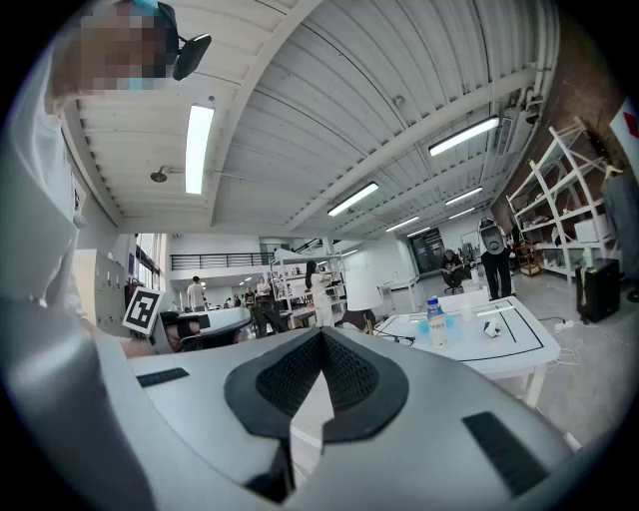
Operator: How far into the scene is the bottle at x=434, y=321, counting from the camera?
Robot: It's roughly 46.9 centimeters from the lens.
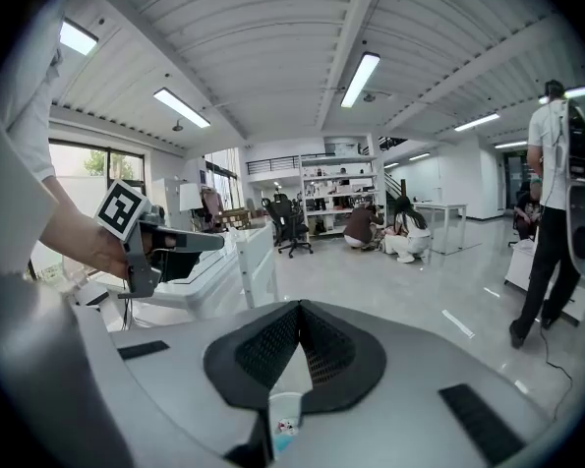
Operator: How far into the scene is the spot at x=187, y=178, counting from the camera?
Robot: It's roughly 371.6 centimeters from the lens.
